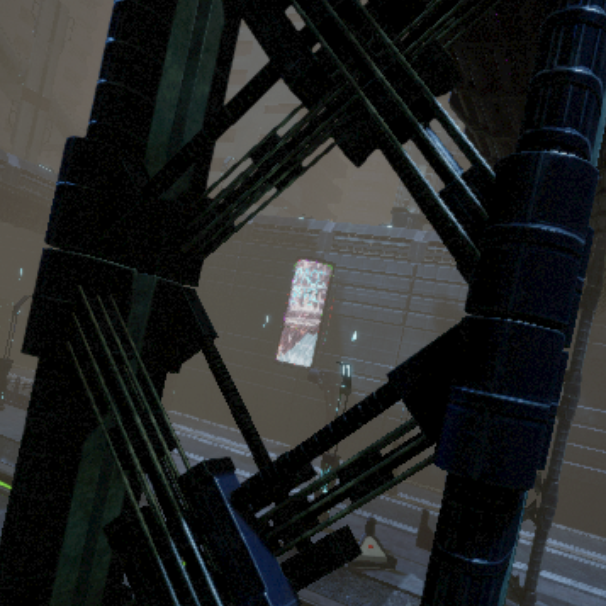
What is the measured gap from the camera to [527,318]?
6.94 ft

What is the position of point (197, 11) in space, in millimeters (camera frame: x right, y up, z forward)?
(-696, 1965, 4009)

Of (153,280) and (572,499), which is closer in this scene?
(153,280)

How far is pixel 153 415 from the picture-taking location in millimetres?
3053

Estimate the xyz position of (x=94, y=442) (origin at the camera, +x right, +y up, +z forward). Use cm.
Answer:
(-133, -91, 352)

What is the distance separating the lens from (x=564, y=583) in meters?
16.6

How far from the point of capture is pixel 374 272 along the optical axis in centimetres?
3187

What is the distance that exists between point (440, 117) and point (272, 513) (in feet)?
7.96

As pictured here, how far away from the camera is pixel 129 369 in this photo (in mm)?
3144

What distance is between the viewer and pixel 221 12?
13.3ft

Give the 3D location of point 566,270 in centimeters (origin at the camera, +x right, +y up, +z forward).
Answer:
(102, 12, 205)

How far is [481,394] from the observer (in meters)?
2.03

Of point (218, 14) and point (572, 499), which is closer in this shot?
point (218, 14)

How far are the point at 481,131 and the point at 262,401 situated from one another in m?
26.6

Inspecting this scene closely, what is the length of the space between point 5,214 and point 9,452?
20587 mm

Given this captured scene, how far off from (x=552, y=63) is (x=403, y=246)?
1185 inches

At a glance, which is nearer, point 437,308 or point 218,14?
point 218,14

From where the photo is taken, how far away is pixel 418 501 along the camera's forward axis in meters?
24.2

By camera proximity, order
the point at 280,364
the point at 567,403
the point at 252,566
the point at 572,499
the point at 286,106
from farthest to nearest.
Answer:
the point at 286,106 > the point at 280,364 > the point at 572,499 > the point at 567,403 > the point at 252,566

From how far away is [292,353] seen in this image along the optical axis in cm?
3335

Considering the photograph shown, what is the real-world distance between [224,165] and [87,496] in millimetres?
40679

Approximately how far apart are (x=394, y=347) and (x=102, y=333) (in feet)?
92.7

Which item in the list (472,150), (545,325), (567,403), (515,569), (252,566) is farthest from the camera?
(515,569)
